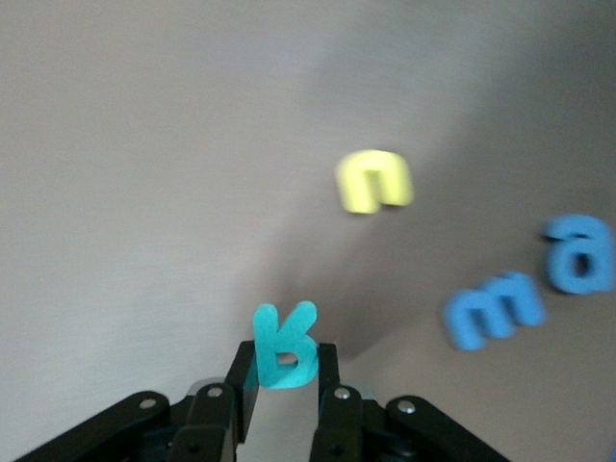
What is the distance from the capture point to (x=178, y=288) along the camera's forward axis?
17.1cm

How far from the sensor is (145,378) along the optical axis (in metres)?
0.176

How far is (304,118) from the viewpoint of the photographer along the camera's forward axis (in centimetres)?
16.1

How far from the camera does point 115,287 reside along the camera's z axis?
173 mm

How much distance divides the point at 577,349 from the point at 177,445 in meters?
0.171

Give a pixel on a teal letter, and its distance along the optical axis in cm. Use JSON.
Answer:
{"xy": [285, 347], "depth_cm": 14.5}

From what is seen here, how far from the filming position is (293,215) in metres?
0.166

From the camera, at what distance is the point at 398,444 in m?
0.104

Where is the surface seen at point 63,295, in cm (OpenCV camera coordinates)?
(-11.7, 2.9, 17.4)

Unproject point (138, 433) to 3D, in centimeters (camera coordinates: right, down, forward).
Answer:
(-4.7, 5.4, 10.1)

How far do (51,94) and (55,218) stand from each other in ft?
0.182

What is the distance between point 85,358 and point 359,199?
0.149 metres

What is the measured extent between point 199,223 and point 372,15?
0.382ft

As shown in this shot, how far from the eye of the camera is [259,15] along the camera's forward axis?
0.518 feet

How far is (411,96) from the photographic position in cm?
15.9

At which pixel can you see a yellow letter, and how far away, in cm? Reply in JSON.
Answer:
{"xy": [374, 180], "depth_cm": 16.2}
